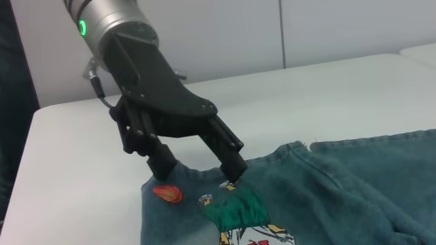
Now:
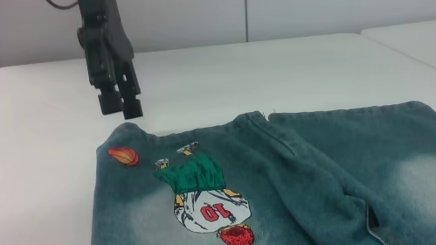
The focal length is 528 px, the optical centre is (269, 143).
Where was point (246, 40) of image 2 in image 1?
[284, 66]
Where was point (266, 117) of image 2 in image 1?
[308, 147]
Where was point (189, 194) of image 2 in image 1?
[233, 231]
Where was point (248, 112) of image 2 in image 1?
[289, 143]
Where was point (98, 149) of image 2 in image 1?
[143, 187]
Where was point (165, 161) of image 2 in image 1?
[208, 197]
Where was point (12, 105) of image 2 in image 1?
[59, 144]
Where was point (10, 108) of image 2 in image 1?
[57, 147]
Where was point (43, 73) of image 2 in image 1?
[87, 111]
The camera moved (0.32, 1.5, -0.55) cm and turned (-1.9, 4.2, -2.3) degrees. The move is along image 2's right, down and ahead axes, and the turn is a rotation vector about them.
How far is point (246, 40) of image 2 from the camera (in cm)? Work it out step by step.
In image 1: (284, 66)
Lens distortion: small
Without the rotation = (284, 66) rotated by (1.9, -4.2, 2.3) degrees = (249, 48)
Parallax in y = 48 - 40 = 8 px, too small to triangulate
Estimated depth: about 89.4 cm
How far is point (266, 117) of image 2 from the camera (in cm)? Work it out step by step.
In image 1: (308, 147)
Lens distortion: small
Without the rotation = (308, 147) rotated by (1.9, -4.2, 2.3) degrees = (269, 130)
Parallax in y = 130 - 117 = 13 px
Pixels from centre = 130 - 143 = -13 px
Depth = (focal length * move down - pixels from centre * move ahead) / parallax = (528 * 1.5 - (-13) * (-0.55)) / 13 = (792 - 7.15) / 13 = 784.85 / 13 = 60.4 cm
